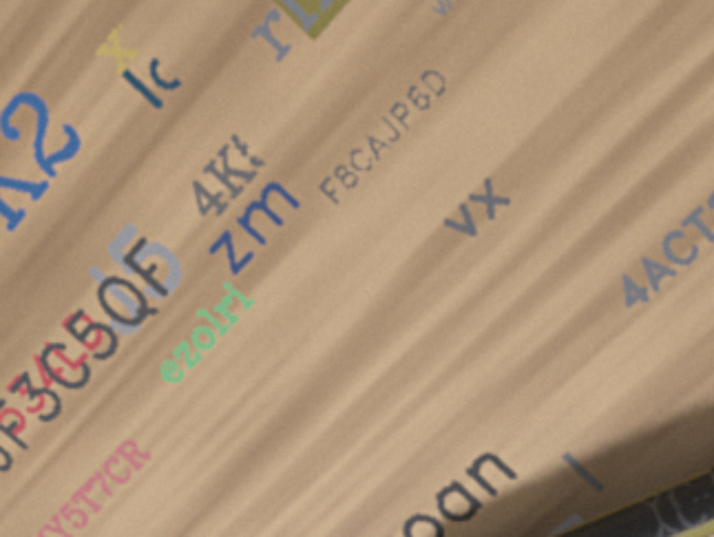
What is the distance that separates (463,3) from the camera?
5.99 inches

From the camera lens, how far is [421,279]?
16.3 centimetres

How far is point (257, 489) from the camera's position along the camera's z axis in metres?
0.18

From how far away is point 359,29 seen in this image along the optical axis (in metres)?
0.15

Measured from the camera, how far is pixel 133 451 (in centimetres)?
17.8

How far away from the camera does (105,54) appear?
0.528 ft

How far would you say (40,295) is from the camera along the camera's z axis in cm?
17.3

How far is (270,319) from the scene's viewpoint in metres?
0.17

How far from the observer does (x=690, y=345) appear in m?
0.16
